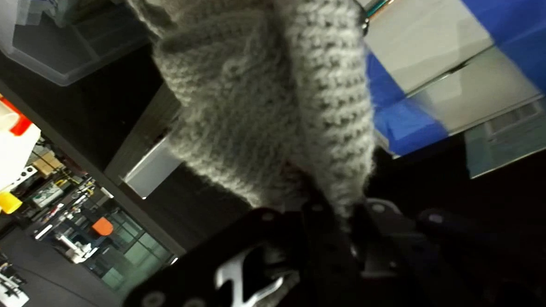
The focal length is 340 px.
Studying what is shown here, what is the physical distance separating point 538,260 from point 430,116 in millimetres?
225

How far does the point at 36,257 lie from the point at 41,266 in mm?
146

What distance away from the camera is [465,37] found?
0.25 meters

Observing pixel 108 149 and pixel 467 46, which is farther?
pixel 108 149

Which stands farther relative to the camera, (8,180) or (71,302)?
(71,302)

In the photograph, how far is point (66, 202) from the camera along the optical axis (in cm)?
468.3

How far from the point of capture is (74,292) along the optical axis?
476.9 centimetres

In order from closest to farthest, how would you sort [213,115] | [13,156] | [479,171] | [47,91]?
[213,115]
[479,171]
[47,91]
[13,156]

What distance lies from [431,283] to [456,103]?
0.811 feet

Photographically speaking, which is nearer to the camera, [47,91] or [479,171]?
[479,171]

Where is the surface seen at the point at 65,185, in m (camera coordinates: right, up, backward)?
(-2.859, -0.442, -4.640)

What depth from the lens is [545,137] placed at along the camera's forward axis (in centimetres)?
23.0

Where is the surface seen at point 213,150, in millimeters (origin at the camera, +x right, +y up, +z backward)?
(-26, 1, -146)

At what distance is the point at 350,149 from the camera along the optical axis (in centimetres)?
13.0

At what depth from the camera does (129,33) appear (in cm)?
52.7

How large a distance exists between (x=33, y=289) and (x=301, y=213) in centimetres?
578.9

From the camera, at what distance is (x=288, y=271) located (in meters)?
0.12

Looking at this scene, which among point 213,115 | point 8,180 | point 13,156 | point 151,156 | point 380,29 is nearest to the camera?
point 213,115

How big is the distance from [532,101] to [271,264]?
256mm

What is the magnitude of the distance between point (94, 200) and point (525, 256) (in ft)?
17.30

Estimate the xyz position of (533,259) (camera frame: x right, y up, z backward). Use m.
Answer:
(0.075, -0.031, -0.100)

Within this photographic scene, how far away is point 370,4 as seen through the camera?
26.1cm

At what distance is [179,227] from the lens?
45.2cm
